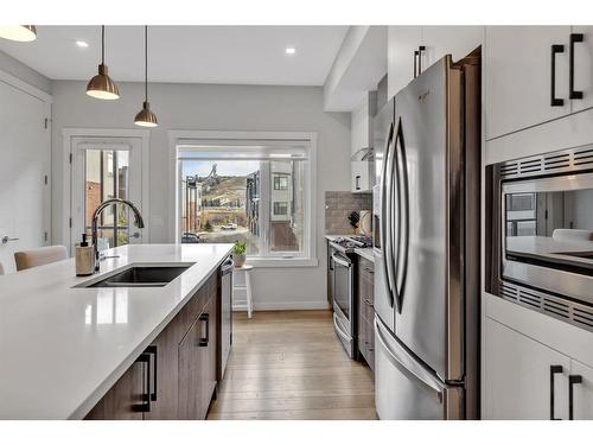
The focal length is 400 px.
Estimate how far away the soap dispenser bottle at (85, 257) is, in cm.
179.2
